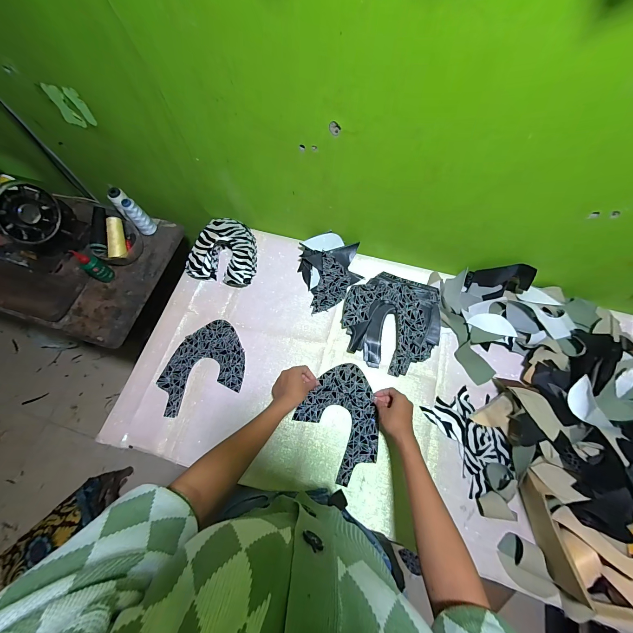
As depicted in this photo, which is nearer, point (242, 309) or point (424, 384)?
point (424, 384)

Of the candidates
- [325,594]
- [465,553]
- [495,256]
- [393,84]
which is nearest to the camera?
[325,594]

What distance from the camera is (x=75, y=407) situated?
1431 mm

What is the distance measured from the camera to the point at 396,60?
0.38m

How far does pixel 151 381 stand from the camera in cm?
67.1

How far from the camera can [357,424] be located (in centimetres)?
62.8

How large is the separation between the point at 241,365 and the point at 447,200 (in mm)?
570

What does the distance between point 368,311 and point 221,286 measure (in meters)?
0.39

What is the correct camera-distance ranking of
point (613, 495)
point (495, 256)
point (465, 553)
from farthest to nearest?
1. point (495, 256)
2. point (613, 495)
3. point (465, 553)

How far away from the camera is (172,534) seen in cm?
28.4

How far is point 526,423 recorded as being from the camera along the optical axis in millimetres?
547

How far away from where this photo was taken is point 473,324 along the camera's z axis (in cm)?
66.0

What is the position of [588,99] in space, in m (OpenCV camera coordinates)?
(0.336, -0.270, 0.352)

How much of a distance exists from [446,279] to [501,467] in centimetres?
42.8

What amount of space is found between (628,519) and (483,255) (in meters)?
0.52

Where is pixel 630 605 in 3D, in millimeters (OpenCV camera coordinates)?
(474, 435, 446)

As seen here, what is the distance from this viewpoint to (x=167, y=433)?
63.7 cm

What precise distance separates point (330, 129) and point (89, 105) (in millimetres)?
561

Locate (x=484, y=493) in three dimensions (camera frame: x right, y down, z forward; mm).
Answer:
(328, 346, 570)

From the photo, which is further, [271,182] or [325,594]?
[271,182]

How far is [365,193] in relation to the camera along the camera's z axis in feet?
2.01

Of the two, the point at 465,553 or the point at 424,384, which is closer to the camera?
the point at 465,553

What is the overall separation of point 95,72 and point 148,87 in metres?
0.12
